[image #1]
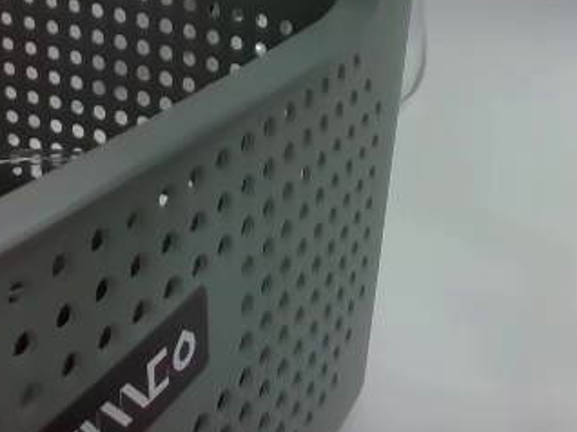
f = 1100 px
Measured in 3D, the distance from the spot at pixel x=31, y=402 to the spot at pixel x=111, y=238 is 3.1cm.
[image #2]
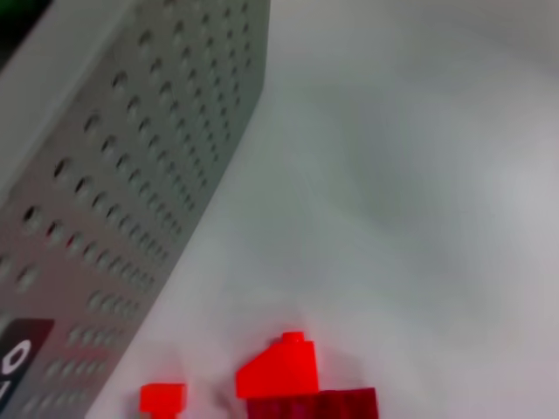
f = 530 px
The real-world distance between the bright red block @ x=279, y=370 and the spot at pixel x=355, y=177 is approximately 8.9cm.
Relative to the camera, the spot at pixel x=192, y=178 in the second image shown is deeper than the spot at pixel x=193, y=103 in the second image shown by 2.8cm.
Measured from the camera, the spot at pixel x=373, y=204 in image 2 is 23.2cm away.
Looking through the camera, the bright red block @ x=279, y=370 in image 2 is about 20.2cm away.
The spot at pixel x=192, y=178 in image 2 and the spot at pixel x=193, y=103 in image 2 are 3.4cm apart.
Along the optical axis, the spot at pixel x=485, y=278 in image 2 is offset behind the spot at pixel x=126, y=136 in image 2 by 10.6cm.
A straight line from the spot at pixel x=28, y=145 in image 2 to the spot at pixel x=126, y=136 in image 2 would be 4.5cm long.
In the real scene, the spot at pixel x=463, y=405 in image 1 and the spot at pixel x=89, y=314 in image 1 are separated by 21.4cm, point to point.
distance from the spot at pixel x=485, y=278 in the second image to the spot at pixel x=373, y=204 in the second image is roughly 5.5cm
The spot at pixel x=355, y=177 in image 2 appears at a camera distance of 23.5cm.
